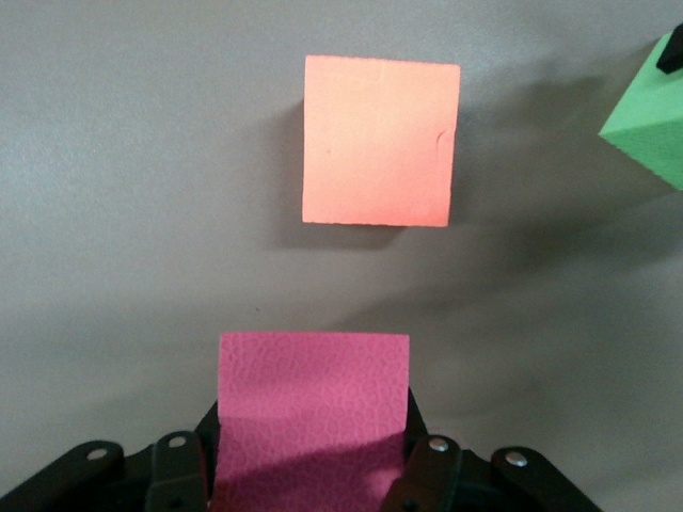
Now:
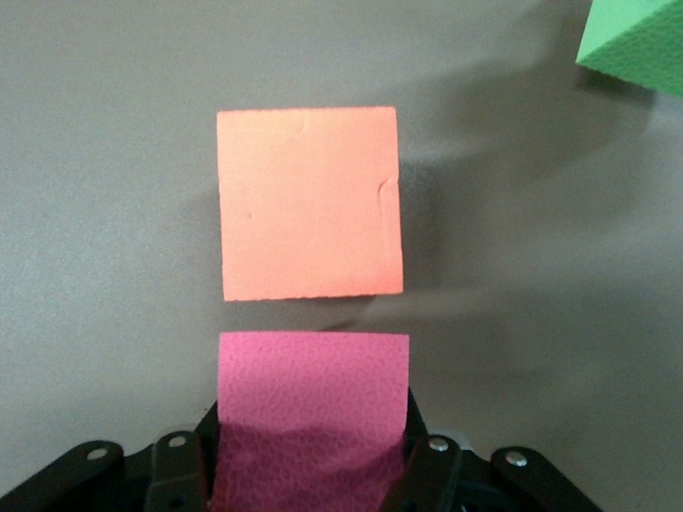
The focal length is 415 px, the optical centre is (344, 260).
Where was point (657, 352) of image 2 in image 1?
[630, 290]
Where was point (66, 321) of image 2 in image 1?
[137, 227]
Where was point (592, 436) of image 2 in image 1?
[566, 352]
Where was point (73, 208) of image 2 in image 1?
[141, 124]
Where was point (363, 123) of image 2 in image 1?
[431, 79]
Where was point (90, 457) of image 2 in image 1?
on the gripper
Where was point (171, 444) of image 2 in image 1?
on the gripper
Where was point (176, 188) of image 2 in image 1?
[238, 113]
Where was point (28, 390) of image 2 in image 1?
[105, 284]
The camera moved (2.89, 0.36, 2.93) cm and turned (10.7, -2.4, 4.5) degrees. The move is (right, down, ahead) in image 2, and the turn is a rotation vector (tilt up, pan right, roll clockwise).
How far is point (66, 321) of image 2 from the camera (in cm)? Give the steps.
Same point in image 1: (137, 227)
Lens distortion: small
With the camera's turn undone = (137, 227) rotated by (-10.7, 2.4, -4.5) degrees = (158, 320)
Disparity in x = 158 - 66 = 92 px
Pixels from centre = 158 - 344 = -186 px
Depth = (focal length * move right - pixels from centre * move ahead) / disparity = (415 * 2.89 - (-186) * 2.93) / 92 = (1199.35 - (-544.98)) / 92 = 1744.33 / 92 = 19.0 cm
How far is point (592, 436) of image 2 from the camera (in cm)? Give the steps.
Same point in image 1: (566, 352)
Lens distortion: small
With the camera's turn undone = (566, 352) rotated by (-10.7, 2.4, -4.5) degrees = (613, 421)
Disparity in x = 613 - 592 = 21 px
Pixels from centre = 613 - 344 = 269 px
Depth = (focal length * move right - pixels from centre * move ahead) / disparity = (415 * 2.89 - 269 * 2.93) / 21 = (1199.35 - 788.17) / 21 = 411.18 / 21 = 19.6 cm
